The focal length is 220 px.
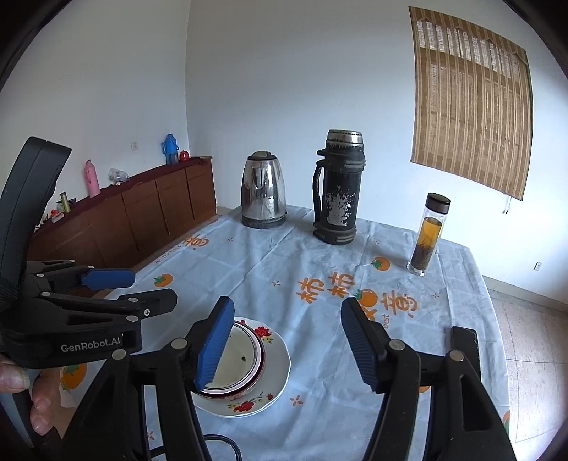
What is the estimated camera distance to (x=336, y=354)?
0.341m

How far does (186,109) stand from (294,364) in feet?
9.945

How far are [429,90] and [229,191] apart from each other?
2.380m

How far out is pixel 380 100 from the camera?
135.0cm

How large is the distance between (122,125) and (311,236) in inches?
95.01

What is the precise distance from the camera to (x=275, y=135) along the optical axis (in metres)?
1.919

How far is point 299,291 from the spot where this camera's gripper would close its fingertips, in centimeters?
35.8

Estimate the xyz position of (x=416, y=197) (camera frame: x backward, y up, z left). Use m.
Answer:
(-1.583, 0.393, -1.100)

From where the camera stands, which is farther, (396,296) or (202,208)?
(202,208)

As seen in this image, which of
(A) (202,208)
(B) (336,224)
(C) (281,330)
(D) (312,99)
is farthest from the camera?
(A) (202,208)

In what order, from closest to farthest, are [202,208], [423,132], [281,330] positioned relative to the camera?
[281,330] → [423,132] → [202,208]

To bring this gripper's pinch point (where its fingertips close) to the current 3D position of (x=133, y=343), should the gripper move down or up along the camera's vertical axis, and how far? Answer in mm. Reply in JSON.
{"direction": "down", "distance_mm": 19}

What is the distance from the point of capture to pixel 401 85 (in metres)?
1.201

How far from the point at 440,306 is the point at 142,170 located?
2.799m

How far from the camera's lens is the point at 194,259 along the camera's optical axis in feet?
1.901

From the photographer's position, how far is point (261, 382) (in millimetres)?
278

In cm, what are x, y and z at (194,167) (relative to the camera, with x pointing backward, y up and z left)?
(-220.1, 86.5, 104.2)

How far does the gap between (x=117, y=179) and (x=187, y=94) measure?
1.420 meters

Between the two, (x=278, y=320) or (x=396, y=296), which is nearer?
(x=278, y=320)

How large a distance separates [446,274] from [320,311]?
41.5cm

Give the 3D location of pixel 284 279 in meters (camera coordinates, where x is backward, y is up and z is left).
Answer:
(-0.514, -0.084, 0.005)

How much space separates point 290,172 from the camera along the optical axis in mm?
2042

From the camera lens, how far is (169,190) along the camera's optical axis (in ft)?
6.559

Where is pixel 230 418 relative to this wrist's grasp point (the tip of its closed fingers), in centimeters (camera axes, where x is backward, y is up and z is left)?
(-10.7, -22.1, 8.2)

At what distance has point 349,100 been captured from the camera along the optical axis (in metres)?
1.464

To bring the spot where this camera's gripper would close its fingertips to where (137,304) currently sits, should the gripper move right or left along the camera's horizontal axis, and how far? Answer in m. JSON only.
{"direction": "left", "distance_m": 0.097}

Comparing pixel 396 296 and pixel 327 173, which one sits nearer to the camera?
pixel 396 296
